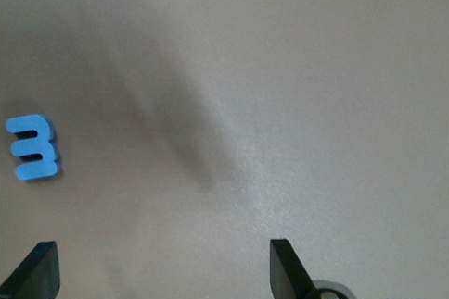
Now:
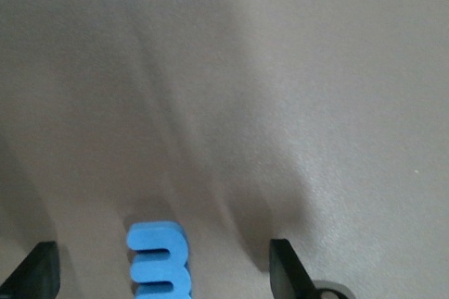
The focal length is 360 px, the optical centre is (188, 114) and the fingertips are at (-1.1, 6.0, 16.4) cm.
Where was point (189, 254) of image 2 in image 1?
[54, 134]
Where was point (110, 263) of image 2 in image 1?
out of view
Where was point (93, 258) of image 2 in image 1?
out of view
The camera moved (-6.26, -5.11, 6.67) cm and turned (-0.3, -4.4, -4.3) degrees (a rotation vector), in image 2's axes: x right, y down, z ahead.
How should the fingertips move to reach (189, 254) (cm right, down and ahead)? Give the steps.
In image 1: (54, 134)
Lens distortion: small
With the camera's turn undone = (54, 134) rotated by (0.3, 4.4, 4.3) degrees = (84, 123)
Shift in y = 123 - 254 = -131 px
Pixels from centre = 123 - 114 = 9 px
Depth = (focal length × move down - pixels from centre × move ahead) / shift = (360 × (-5.11) - 9 × 6.67) / (-131) = (-1839.6 - 60.03) / (-131) = -1899.63 / (-131) = 14.5 cm
Right of the camera = (x - centre x) × depth / focal length = (189 - 188) × 14.5 / 360 = 0.0 cm
Down from the camera = (y - centre y) × depth / focal length = (254 - 114) × 14.5 / 360 = 5.6 cm
From the fingertips = (right, down, depth) - fingertips = (0.0, 5.6, 14.5) - (-1.1, 6.0, 16.4) = (1.1, -0.4, -1.9) cm
Is that point where the fingertips would close? yes
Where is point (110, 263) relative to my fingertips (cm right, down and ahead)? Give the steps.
In image 1: out of view, so can't triangulate
Depth by eye ≈ 14.9 cm
Right of the camera = (x - centre x) × depth / focal length = (110 - 188) × 14.9 / 360 = -3.2 cm
Down from the camera = (y - centre y) × depth / focal length = (263 - 114) × 14.9 / 360 = 6.2 cm
From the fingertips = (right, down, depth) - fingertips = (-3.2, 6.2, 14.9) - (-1.1, 6.0, 16.4) = (-2.1, 0.2, -1.5) cm
Is that point where the fingertips would close? maybe
